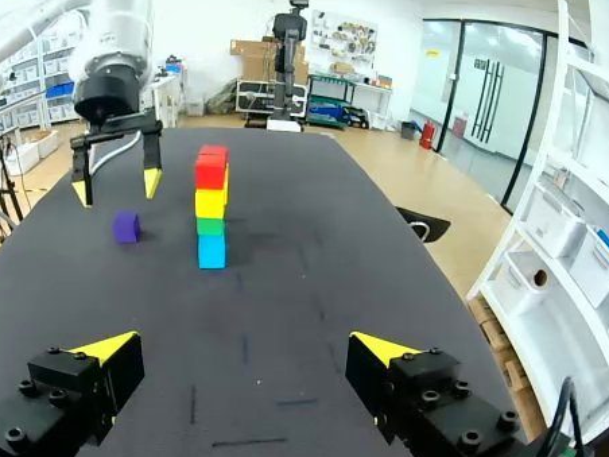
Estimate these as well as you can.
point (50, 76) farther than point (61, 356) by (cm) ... 265.6
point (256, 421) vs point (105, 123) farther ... point (105, 123)
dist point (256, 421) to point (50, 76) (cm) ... 540.3
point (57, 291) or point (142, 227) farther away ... point (142, 227)
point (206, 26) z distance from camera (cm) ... 340.7
